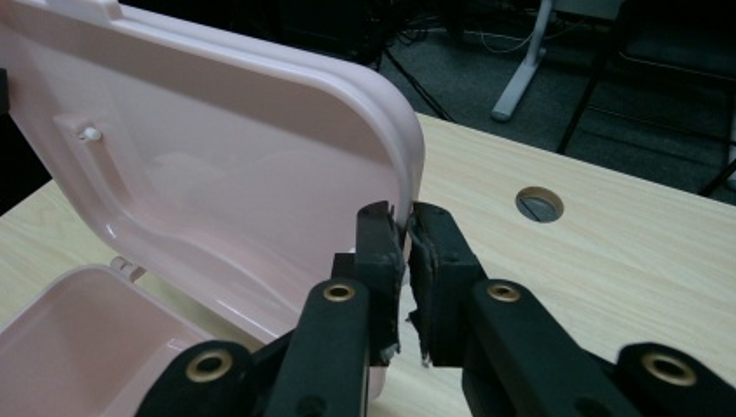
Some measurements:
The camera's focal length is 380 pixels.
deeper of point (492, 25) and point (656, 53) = point (492, 25)
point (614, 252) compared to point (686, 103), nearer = point (614, 252)
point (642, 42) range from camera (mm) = 944
